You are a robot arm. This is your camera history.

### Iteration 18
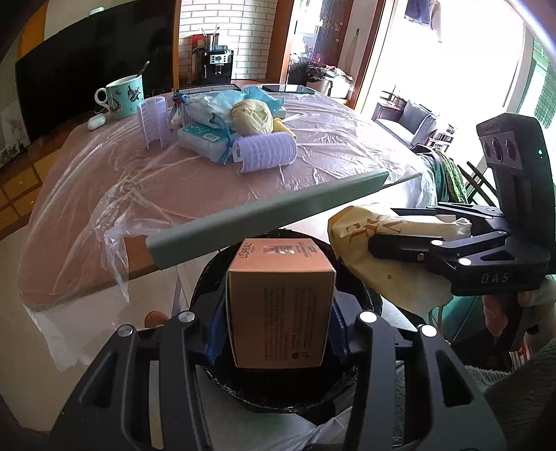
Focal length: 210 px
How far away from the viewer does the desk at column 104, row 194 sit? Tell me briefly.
Its depth is about 18.4 centimeters.
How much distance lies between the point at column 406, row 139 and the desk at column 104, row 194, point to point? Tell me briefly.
Around 245.4 centimeters.
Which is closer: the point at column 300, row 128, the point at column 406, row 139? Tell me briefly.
That would be the point at column 300, row 128.

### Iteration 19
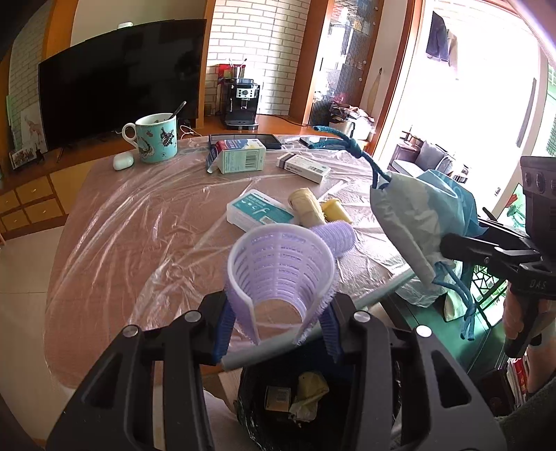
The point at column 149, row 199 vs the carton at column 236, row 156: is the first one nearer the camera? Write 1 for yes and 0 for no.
1
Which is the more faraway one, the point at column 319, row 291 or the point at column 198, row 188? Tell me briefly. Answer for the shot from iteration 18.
It's the point at column 198, row 188.

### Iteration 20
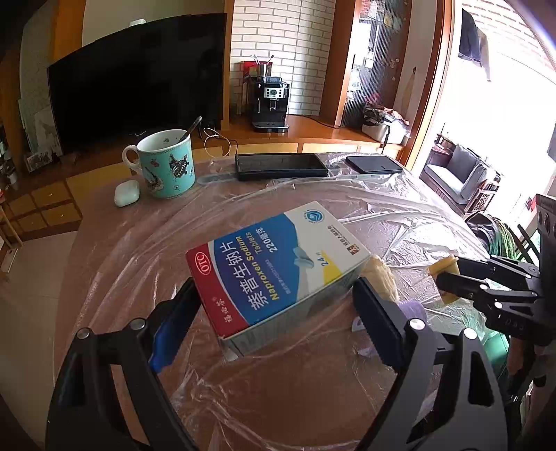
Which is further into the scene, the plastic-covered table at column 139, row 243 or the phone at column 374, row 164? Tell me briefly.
The phone is more distant.
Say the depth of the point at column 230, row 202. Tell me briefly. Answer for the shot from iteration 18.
About 20.6 centimeters.
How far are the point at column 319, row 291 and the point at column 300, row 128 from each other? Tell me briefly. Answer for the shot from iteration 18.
Approximately 31.8 centimeters.
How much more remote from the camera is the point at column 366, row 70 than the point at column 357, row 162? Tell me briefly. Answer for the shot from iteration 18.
Around 99.3 centimeters, I think.
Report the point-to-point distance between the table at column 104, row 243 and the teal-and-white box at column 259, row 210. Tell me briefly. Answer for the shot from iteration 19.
Roughly 20.4 centimeters in a straight line.
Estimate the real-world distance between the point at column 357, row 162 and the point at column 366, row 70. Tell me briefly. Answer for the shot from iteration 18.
Roughly 166.5 centimeters.
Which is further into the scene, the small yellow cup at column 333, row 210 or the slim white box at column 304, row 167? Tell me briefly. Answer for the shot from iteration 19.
That's the slim white box.
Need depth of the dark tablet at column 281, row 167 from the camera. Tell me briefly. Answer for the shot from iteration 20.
Its depth is about 34.9 centimeters.
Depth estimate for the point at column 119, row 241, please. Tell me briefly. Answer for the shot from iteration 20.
The point at column 119, row 241 sits about 22.2 centimeters away.
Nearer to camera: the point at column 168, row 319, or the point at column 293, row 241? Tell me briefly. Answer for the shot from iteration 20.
The closer one is the point at column 168, row 319.
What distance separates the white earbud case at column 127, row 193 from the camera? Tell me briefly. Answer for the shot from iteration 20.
It's about 26.9 centimeters away.
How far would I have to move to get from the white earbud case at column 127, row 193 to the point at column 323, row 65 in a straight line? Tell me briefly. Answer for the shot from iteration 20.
About 179.6 centimeters, straight-line.
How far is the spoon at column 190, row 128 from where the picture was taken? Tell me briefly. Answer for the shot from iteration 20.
25.3 centimeters, roughly.
